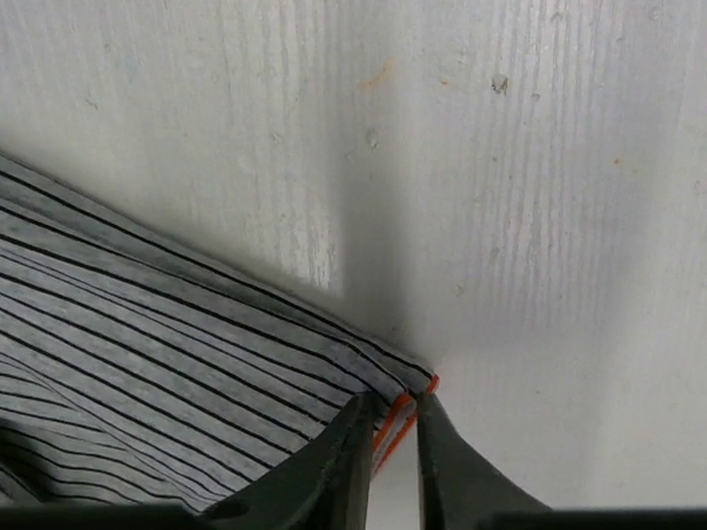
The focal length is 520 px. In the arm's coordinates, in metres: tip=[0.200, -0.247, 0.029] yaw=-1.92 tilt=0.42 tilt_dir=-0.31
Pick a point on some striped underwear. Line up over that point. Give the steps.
Striped underwear: pixel (151, 348)
Spot straight below the gripper: (400, 373)
Gap right in the picture: about -0.074 m
Gap up in the picture: about 0.008 m
Picture right, in the arm's axes = (cos(yaw), sin(yaw)) = (cos(-1.92), sin(-1.92)) = (-0.342, -0.940)
Picture up, in the arm's axes = (-sin(yaw), cos(yaw)) = (0.940, -0.342)
Move = gap right * picture right + gap up * picture up = -0.074 * (-0.342, -0.940) + 0.008 * (0.940, -0.342) = (0.033, 0.067) m
Target = tip + move = (0.200, -0.247) + (0.033, 0.067) = (0.233, -0.180) m
Distance to move = sqrt(0.033^2 + 0.067^2) = 0.075 m
Lined up before the move (within 0.02 m)? 0.075 >= 0.02, so no
